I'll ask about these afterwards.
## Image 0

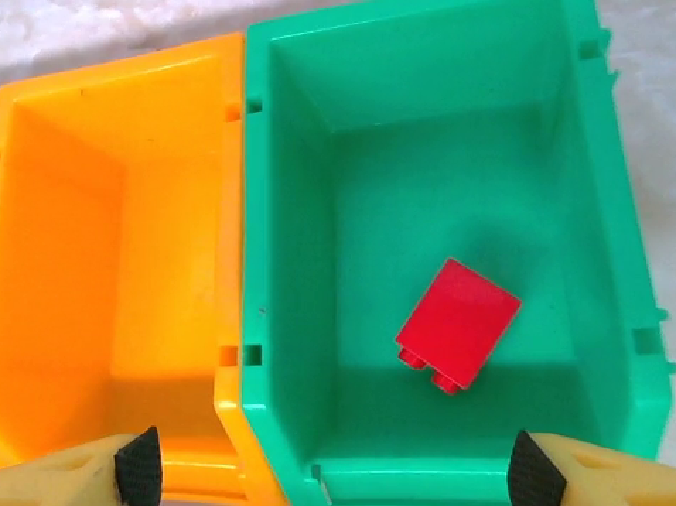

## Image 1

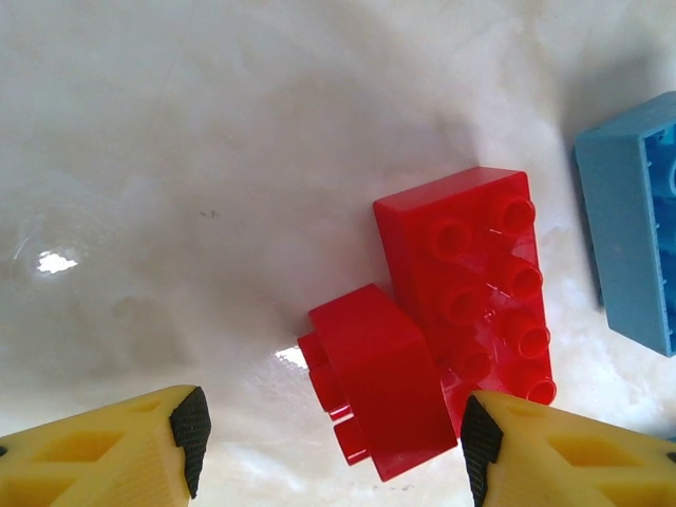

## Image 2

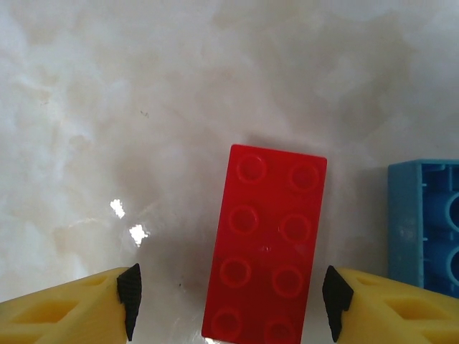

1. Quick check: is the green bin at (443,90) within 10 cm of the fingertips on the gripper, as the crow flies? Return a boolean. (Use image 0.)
False
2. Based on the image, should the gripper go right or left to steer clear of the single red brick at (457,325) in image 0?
Left.
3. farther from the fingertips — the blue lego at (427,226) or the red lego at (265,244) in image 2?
The blue lego.
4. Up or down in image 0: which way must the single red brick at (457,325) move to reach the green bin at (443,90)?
Up.
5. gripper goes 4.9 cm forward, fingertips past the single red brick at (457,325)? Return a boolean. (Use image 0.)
False
